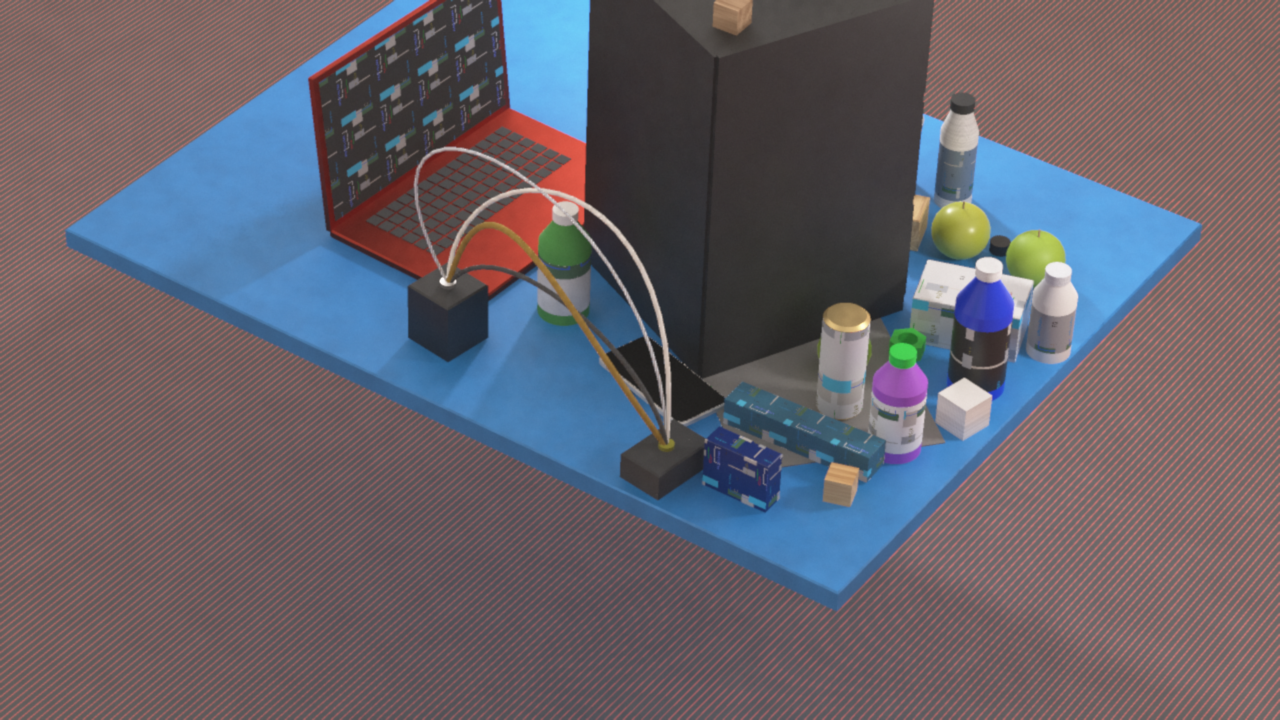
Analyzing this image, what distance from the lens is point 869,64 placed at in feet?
12.828

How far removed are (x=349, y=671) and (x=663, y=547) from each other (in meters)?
0.488

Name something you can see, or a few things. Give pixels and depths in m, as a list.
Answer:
- block (963, 409): 3.962 m
- phone (684, 382): 4.038 m

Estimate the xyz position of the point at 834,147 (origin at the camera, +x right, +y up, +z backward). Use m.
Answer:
(0.219, 0.239, -3.955)

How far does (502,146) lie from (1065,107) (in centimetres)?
156.1

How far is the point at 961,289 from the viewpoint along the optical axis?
410.3cm

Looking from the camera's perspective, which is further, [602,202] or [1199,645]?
[1199,645]

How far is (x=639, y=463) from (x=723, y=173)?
334 mm

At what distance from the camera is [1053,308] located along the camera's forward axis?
405.3 centimetres

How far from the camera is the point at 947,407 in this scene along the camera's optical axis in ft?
13.064

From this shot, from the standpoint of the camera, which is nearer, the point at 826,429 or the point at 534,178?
the point at 826,429

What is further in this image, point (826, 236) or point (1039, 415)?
point (1039, 415)

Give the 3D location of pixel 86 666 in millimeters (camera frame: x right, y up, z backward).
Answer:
(-723, -400, -4587)

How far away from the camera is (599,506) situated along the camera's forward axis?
4.872 m

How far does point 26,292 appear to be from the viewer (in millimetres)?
5215

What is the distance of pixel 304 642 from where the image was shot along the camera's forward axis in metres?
4.636

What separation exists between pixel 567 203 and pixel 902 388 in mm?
469

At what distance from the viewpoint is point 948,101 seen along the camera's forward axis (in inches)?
224.09
